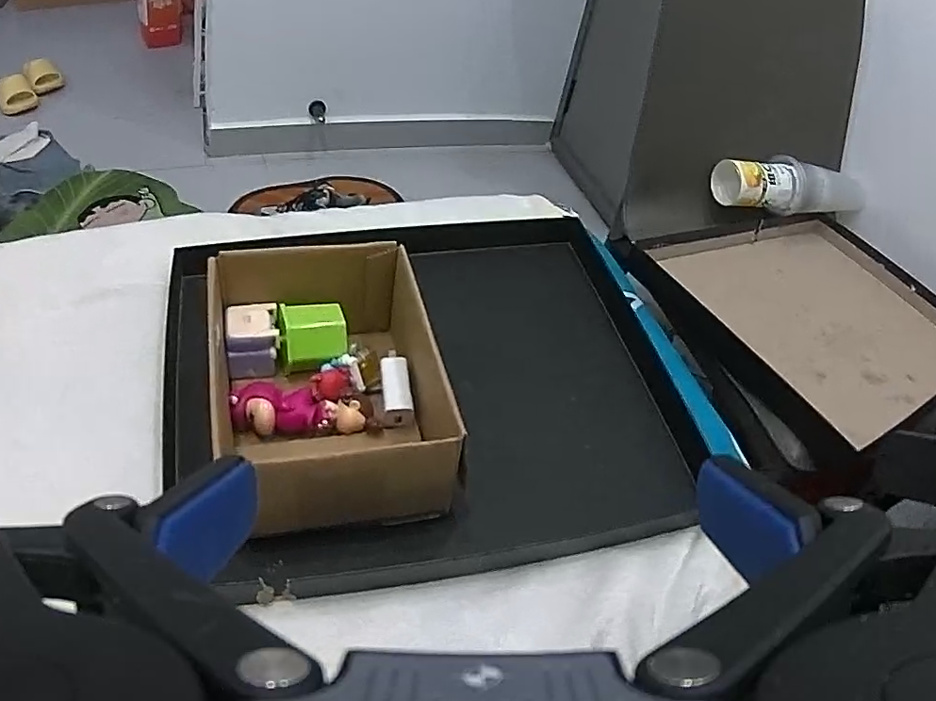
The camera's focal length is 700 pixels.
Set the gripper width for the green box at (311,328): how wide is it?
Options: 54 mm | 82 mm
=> 54 mm
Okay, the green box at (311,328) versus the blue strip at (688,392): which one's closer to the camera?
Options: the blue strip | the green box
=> the green box
